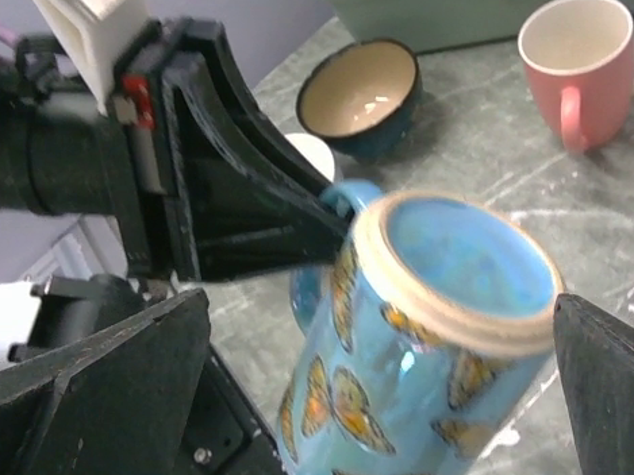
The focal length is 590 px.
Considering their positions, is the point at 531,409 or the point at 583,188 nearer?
the point at 531,409

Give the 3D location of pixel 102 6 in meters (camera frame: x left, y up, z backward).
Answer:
(0.065, 0.071, -0.189)

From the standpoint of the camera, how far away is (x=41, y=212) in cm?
25.5

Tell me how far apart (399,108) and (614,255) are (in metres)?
0.22

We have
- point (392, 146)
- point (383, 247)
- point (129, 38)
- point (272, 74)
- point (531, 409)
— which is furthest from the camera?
point (272, 74)

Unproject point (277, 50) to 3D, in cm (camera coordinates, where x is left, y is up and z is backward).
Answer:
(4.7, 23.2, -73.9)

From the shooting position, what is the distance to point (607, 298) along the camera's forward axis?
400 millimetres

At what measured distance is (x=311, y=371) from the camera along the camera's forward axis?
0.21 metres

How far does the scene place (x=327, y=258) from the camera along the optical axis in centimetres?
27.1

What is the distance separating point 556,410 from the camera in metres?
0.38

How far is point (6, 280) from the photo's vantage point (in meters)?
0.73

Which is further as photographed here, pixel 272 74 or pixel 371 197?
pixel 272 74

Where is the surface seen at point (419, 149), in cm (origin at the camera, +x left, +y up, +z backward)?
(-10.0, 8.5, -55.8)

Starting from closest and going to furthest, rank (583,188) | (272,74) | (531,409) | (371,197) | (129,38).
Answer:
(129,38)
(371,197)
(531,409)
(583,188)
(272,74)

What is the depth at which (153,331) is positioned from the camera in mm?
122

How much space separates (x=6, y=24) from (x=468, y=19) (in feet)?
1.43

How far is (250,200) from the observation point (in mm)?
252

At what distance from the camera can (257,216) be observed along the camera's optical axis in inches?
10.17

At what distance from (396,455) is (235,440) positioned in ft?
1.02

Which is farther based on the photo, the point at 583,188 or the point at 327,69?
the point at 327,69

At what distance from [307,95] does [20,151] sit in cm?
36.8

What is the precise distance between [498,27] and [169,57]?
43.4 centimetres

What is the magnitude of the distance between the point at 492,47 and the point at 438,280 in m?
0.47
